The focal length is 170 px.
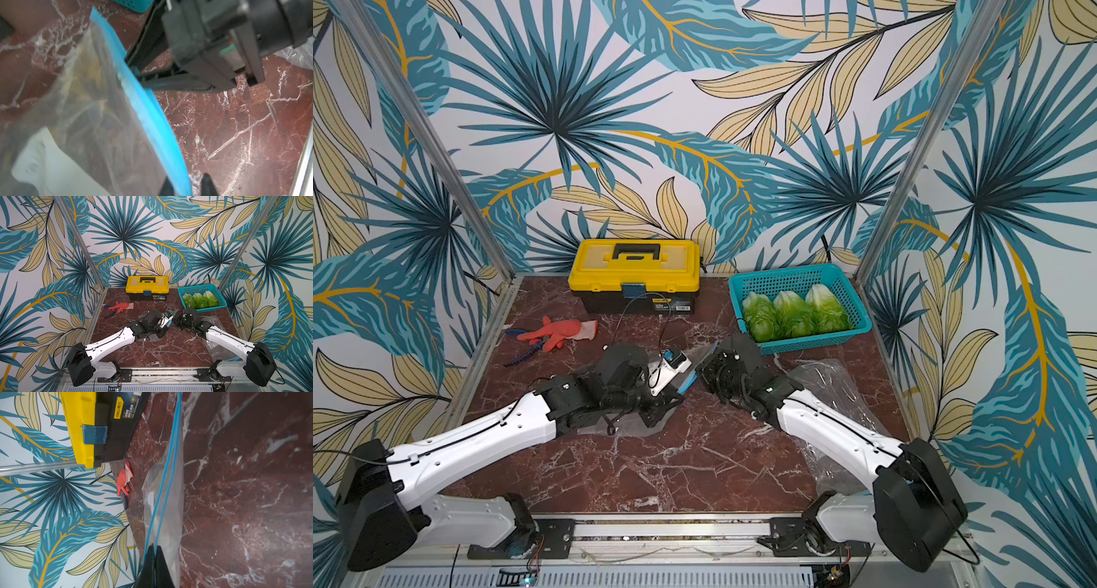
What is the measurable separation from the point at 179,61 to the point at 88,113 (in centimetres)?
26.8

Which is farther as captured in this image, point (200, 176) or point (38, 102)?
point (38, 102)

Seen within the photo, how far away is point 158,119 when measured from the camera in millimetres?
102

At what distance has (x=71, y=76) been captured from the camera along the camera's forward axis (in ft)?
1.04

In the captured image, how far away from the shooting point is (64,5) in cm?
36.4

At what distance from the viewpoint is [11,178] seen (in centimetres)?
27.7

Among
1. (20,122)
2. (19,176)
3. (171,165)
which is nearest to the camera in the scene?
(171,165)

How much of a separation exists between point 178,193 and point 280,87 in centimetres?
32.8

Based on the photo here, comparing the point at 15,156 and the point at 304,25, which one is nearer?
the point at 304,25

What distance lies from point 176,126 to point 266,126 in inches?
6.52

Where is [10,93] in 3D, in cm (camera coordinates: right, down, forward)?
(-22.7, -0.9, 31.4)

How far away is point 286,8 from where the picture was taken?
0.185 feet

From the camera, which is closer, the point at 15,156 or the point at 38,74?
the point at 15,156

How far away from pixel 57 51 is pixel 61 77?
5.1cm

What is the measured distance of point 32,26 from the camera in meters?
0.35

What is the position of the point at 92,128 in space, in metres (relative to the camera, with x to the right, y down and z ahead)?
(-0.097, 0.044, 0.292)

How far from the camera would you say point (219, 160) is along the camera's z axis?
0.27 metres

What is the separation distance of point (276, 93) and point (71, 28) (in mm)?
418

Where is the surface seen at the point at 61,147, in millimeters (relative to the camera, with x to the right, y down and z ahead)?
(-138, 68, 286)

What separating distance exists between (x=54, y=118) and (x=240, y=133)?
0.30 m

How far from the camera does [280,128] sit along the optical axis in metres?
0.27

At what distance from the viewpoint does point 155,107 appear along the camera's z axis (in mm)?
109

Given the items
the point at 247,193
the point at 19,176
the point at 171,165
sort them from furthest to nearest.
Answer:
1. the point at 19,176
2. the point at 247,193
3. the point at 171,165
